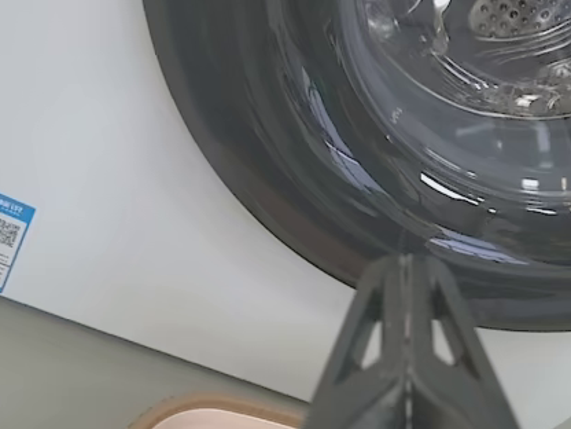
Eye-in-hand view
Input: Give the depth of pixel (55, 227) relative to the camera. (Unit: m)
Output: Looks like 0.539 meters.
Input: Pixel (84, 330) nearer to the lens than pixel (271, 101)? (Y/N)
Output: N.
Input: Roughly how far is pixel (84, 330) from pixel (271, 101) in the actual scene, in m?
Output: roughly 0.328 meters
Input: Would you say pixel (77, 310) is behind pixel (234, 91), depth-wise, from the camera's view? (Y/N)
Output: Y.
